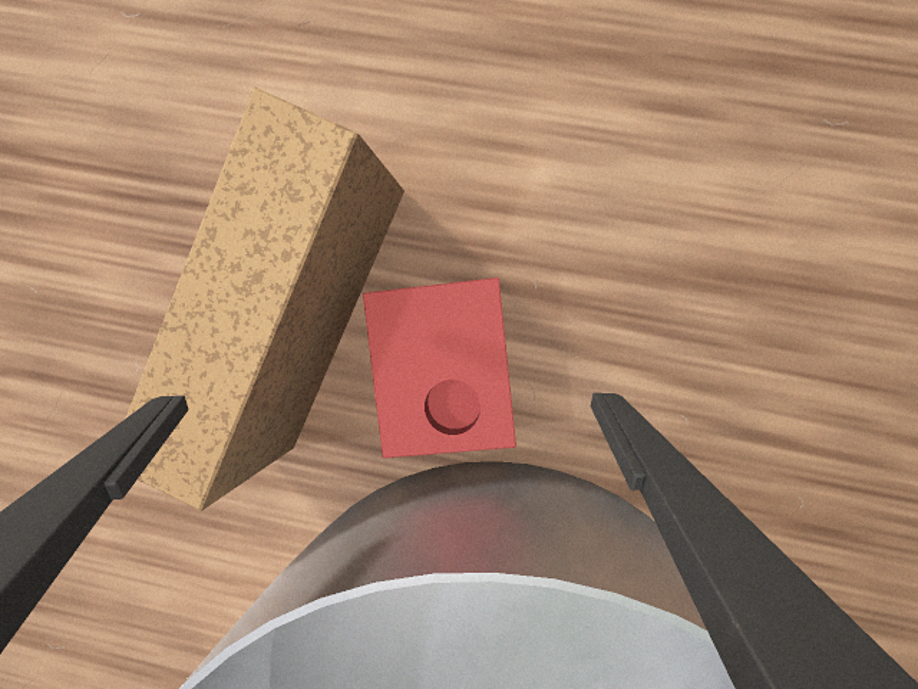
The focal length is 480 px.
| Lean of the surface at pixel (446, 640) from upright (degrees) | 90 |
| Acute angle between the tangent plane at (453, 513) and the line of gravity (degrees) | 2 |
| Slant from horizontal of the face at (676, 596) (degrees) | 90 |
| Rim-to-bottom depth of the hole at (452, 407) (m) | 0.009 |
